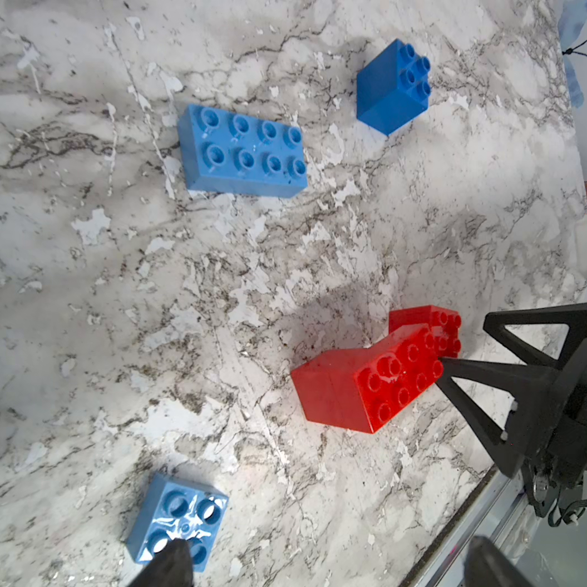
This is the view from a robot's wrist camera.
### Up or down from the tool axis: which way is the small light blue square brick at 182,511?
Down.

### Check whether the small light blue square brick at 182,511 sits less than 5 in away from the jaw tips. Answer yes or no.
Yes.

